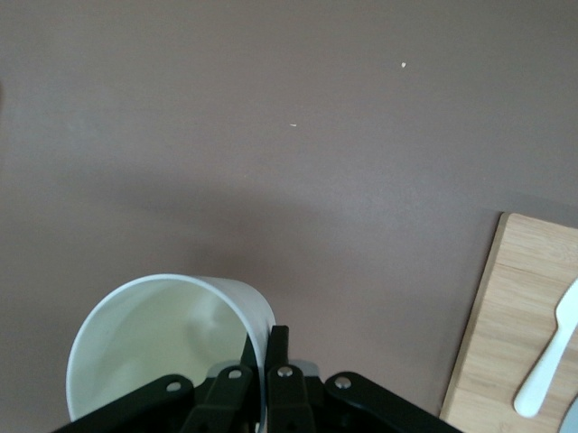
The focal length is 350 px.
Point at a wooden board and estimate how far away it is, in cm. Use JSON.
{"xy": [533, 262], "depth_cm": 33.5}
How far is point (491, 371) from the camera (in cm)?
34.2
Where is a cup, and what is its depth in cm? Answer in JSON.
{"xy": [165, 324], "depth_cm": 18.7}
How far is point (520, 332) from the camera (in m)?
0.338
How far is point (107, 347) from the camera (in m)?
0.154
